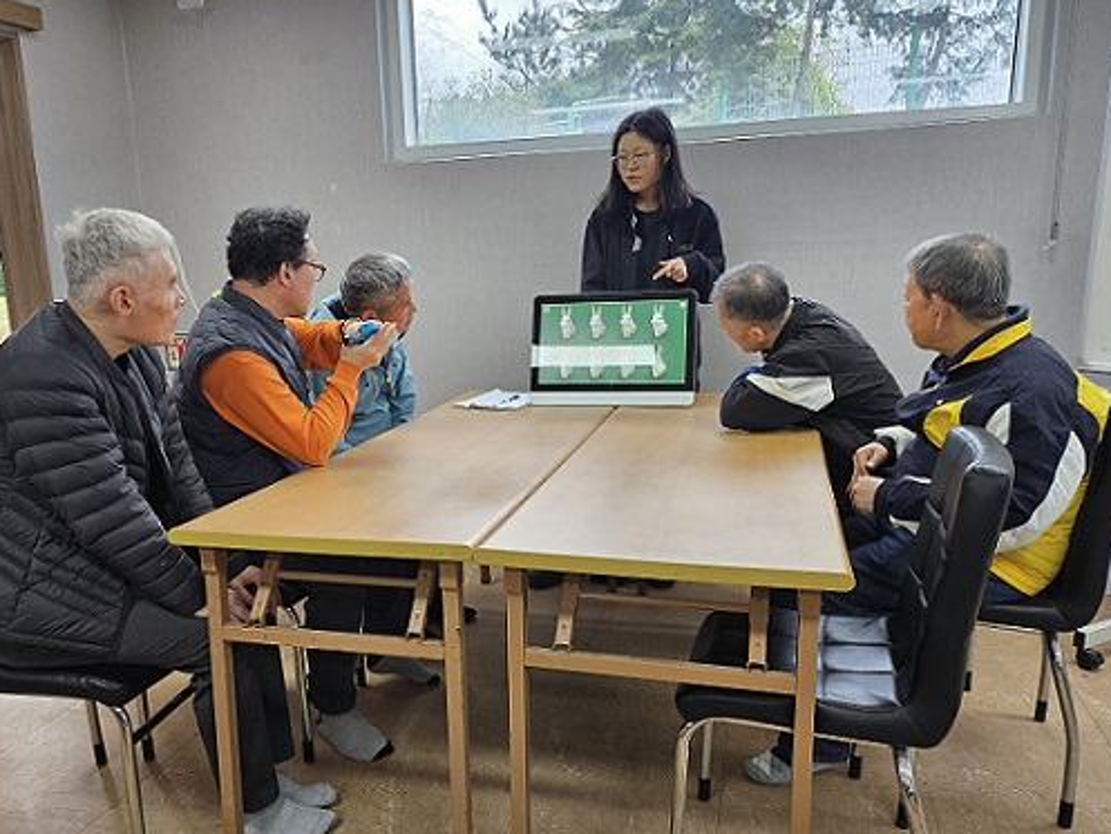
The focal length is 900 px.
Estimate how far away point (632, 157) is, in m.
3.142
